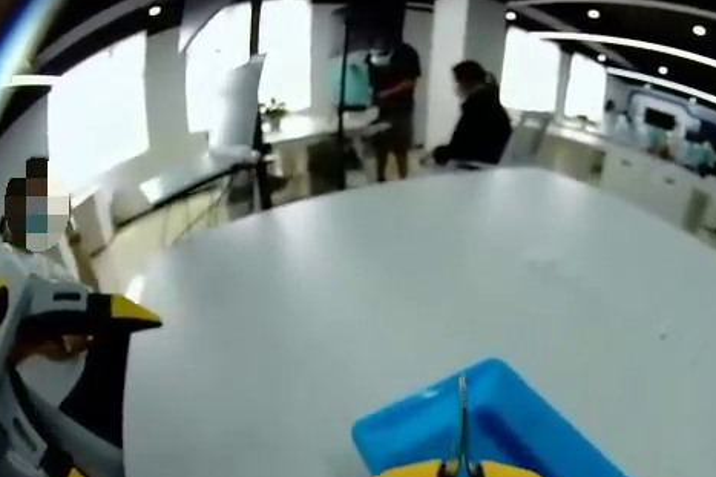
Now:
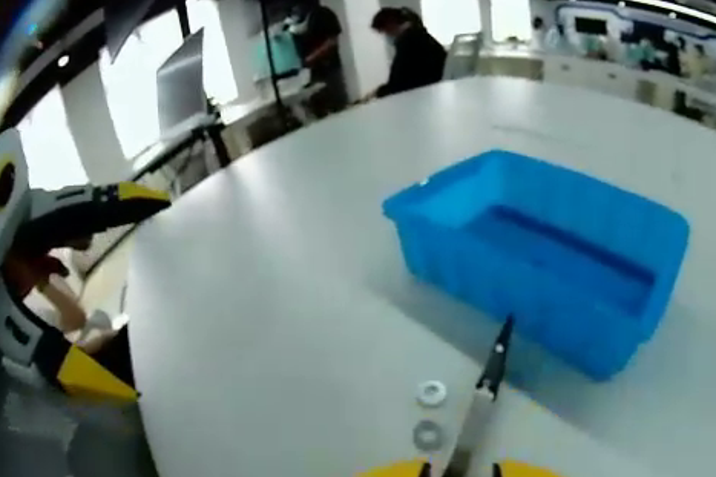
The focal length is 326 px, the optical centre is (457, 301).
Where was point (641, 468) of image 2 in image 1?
out of view
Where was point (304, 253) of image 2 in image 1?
[289, 391]
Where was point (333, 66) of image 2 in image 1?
[403, 109]
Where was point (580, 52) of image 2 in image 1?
[644, 145]
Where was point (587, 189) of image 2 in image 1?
[574, 434]
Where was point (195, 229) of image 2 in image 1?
[206, 288]
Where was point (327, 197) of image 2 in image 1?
[330, 316]
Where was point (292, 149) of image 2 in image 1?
[323, 219]
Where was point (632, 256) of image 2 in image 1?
out of view
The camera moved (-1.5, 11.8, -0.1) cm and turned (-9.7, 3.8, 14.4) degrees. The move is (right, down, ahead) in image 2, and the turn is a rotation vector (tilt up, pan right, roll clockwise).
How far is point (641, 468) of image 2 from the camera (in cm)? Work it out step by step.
Match in image 1: out of view, so can't triangulate
Depth: about 12.8 cm
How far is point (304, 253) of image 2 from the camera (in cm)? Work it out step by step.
Match in image 1: (289, 391)
Lens distortion: too large to triangulate
Depth: about 26.7 cm
